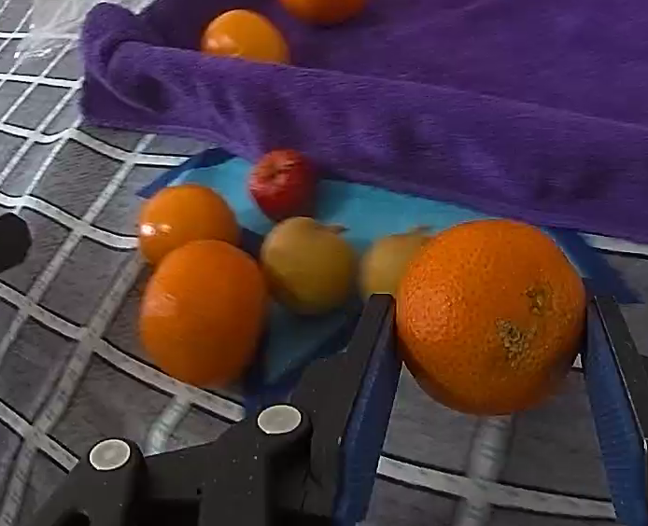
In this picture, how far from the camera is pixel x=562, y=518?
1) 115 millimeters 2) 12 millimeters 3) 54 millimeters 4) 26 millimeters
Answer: 1) 115 millimeters
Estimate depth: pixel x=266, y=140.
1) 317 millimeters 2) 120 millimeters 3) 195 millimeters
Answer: 3) 195 millimeters
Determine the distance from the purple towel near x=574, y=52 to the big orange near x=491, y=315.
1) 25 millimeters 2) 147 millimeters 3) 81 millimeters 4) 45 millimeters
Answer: 2) 147 millimeters
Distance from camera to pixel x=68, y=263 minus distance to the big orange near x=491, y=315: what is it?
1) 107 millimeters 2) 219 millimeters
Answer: 1) 107 millimeters
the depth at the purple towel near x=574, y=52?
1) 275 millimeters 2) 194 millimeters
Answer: 2) 194 millimeters
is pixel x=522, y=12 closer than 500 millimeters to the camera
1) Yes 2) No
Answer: 1) Yes
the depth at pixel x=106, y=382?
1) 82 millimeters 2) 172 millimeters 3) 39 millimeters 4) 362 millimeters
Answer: 2) 172 millimeters
